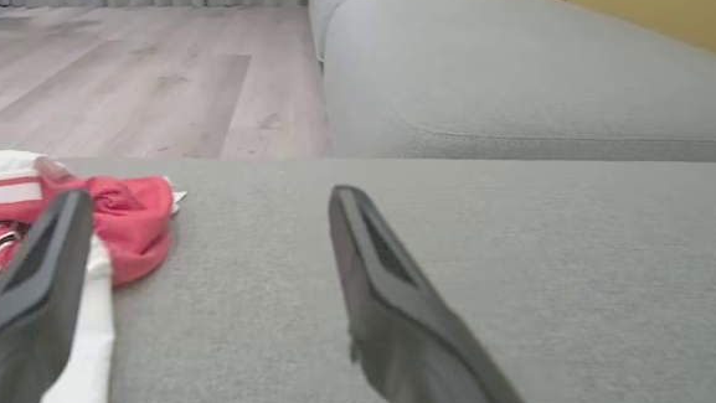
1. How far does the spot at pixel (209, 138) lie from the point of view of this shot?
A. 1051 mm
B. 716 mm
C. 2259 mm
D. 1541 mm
D.
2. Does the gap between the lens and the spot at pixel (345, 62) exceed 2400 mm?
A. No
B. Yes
A.
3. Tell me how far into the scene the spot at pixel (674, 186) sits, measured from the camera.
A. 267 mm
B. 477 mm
B.
